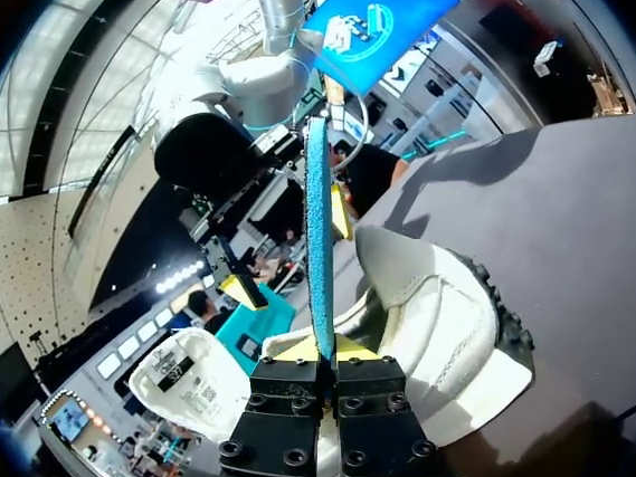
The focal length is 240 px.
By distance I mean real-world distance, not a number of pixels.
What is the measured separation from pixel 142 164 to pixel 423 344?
678.2cm

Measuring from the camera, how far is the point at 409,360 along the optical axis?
83 mm

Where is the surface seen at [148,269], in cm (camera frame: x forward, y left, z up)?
(518.4, 463.2, -80.9)

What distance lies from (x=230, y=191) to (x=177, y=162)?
0.179 ft

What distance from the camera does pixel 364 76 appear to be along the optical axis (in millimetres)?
1182

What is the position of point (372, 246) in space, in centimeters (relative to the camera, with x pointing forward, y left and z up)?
(10.6, -2.5, -0.4)

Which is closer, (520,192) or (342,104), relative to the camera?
(520,192)

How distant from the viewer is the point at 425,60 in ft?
8.144

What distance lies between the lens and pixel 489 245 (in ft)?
0.622

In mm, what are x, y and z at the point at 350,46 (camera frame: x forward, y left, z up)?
(1095, -182, 1192)

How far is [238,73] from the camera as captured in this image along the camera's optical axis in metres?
0.257

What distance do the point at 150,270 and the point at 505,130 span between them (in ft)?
24.124

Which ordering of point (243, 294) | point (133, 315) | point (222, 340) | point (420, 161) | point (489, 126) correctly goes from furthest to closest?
point (133, 315)
point (489, 126)
point (420, 161)
point (222, 340)
point (243, 294)

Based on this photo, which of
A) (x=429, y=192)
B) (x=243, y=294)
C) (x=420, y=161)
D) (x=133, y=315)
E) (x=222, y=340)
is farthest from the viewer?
(x=133, y=315)

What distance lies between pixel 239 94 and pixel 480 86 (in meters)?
2.220

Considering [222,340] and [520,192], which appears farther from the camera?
[222,340]

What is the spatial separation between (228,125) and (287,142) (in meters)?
0.048

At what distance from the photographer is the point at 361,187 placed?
4.168ft

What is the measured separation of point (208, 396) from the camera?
130 mm

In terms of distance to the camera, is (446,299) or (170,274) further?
(170,274)

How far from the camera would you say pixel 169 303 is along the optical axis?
17.415ft

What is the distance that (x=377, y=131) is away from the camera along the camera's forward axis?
4.988 m

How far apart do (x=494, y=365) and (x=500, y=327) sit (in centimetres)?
2.0
